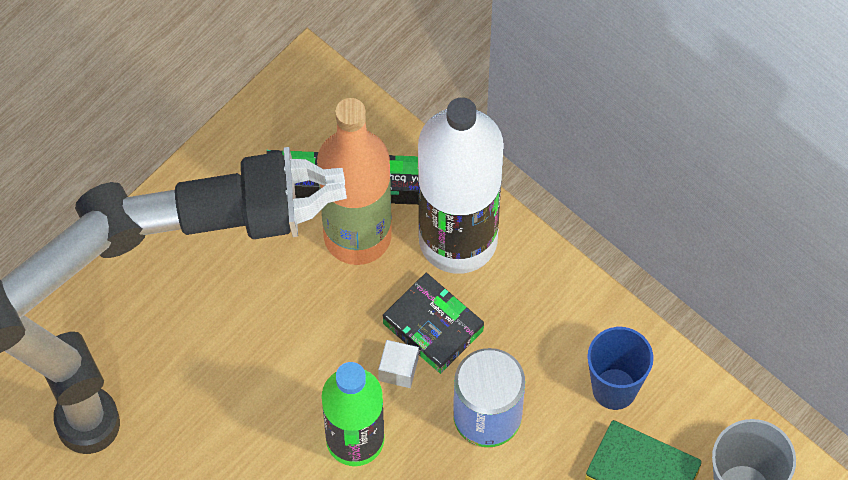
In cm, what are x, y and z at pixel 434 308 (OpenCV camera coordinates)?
(1.1, 7.4, 287.2)

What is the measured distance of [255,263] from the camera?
115.17 inches

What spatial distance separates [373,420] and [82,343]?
0.308m

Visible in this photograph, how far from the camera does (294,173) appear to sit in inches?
104.11

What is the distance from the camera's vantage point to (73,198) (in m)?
3.873

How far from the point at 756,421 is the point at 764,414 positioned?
0.386 feet

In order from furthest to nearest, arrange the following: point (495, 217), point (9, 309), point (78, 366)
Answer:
point (495, 217), point (78, 366), point (9, 309)

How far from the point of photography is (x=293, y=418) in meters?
2.851

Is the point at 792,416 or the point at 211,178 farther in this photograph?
the point at 792,416

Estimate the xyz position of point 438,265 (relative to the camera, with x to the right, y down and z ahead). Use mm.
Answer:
(16, 28, 2914)

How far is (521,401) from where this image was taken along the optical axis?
2.765 metres

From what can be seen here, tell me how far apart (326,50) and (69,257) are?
57.5 centimetres

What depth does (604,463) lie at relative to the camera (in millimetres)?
2791

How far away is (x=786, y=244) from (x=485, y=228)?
70.1cm

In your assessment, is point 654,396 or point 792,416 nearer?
point 654,396

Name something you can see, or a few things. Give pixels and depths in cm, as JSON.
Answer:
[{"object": "bottle", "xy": [353, 415], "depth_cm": 270.2}]

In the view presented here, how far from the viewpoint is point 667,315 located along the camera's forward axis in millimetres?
3797

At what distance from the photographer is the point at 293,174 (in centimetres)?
264.5
